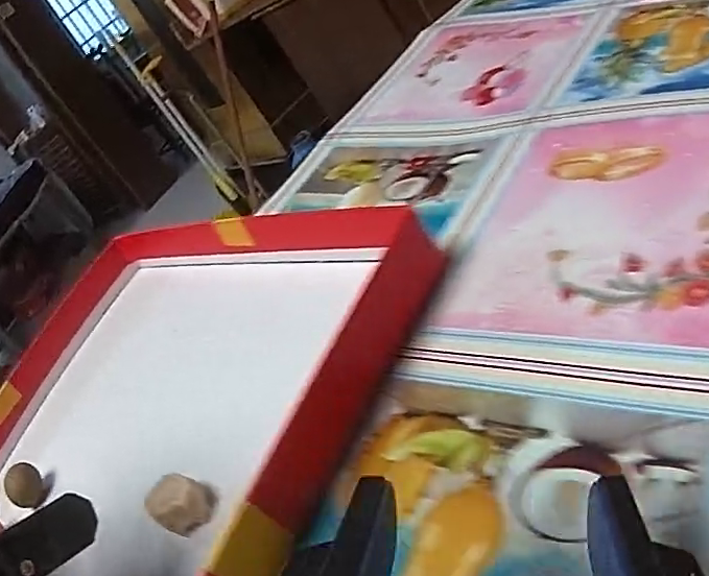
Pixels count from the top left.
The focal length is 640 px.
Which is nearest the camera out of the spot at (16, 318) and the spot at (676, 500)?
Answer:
The closer one is the spot at (676, 500).
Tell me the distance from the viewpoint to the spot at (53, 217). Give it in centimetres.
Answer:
That's 384 cm.
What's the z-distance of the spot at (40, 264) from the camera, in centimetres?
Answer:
It's about 386 cm away.
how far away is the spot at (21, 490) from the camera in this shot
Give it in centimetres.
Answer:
Roughly 28 cm from the viewpoint.
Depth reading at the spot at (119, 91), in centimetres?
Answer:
Maybe 374 cm.
